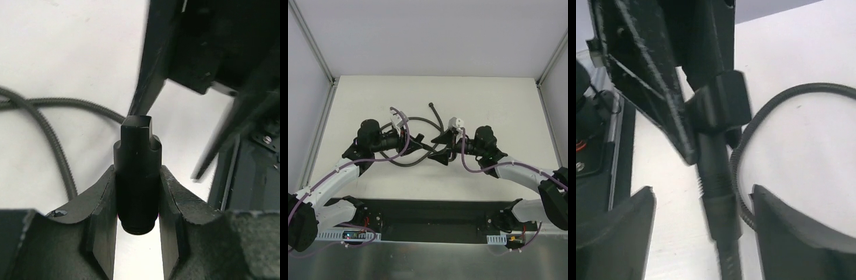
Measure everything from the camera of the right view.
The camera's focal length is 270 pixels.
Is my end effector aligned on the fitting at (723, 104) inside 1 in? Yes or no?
no
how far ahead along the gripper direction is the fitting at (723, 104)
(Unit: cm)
It's 1.5 cm.
